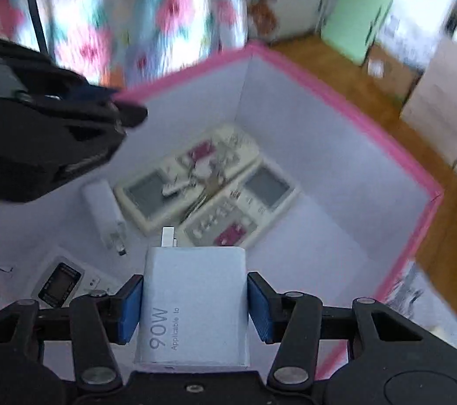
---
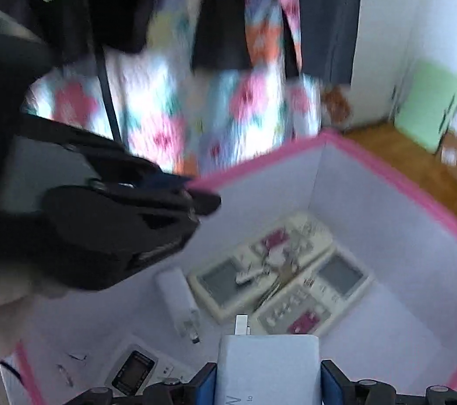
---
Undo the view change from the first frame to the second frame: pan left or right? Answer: right
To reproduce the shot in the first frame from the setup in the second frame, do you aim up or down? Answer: down
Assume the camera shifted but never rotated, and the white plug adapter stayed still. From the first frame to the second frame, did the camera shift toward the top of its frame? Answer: yes
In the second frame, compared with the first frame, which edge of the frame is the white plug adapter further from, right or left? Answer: left
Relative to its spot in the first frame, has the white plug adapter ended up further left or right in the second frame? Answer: right
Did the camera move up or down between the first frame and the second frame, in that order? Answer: up
